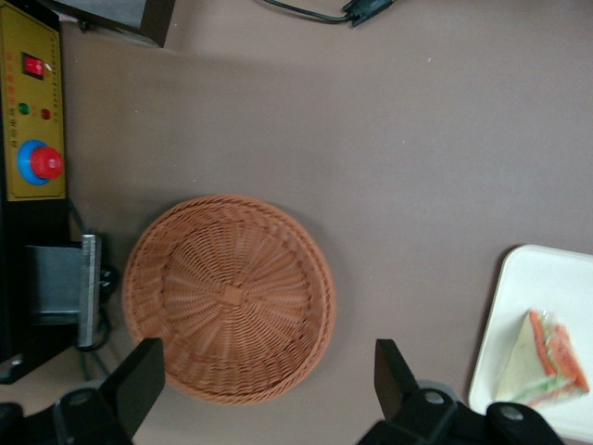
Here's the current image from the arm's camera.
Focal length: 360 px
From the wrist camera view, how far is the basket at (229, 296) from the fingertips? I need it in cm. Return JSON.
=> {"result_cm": 36.7}
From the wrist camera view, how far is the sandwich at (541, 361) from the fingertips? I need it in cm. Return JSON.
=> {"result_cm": 43.1}
